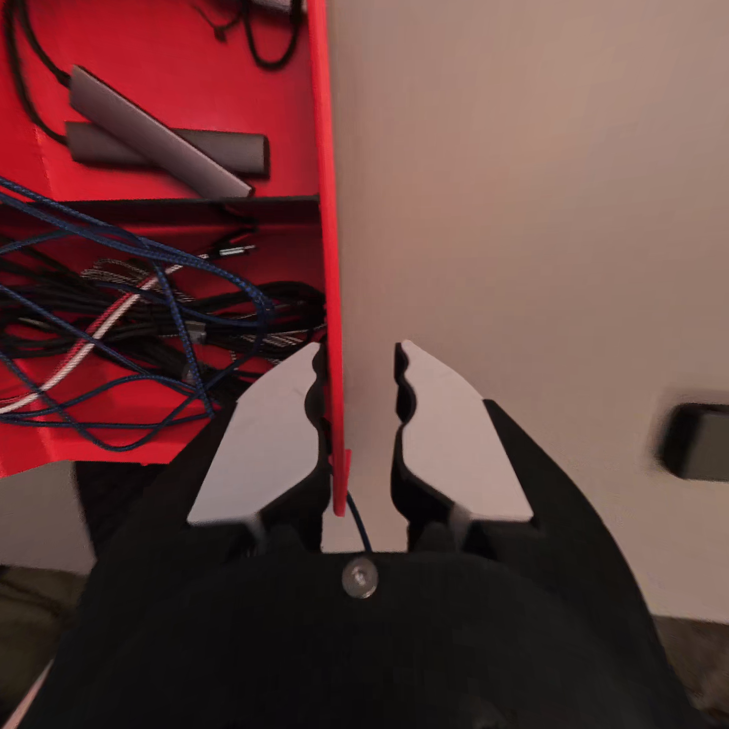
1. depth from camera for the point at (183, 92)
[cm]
Estimated at 17.9 centimetres.
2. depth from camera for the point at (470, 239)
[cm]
Estimated at 19.6 centimetres.
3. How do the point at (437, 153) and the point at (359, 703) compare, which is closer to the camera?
The point at (359, 703) is in front.
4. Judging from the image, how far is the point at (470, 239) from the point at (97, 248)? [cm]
They're about 24.0 centimetres apart.
